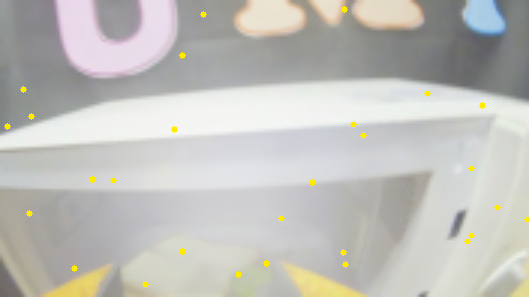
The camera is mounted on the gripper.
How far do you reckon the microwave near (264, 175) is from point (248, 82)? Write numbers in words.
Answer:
thirty-eight centimetres
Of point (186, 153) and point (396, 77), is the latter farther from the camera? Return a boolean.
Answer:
true
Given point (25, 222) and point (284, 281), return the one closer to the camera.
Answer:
point (284, 281)
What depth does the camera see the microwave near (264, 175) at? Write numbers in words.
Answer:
fifteen centimetres
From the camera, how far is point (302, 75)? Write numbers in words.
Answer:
forty-nine centimetres
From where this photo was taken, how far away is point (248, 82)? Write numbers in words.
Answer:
fifty centimetres
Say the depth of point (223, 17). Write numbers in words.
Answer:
forty-six centimetres
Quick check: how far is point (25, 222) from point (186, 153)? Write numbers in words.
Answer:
fifteen centimetres
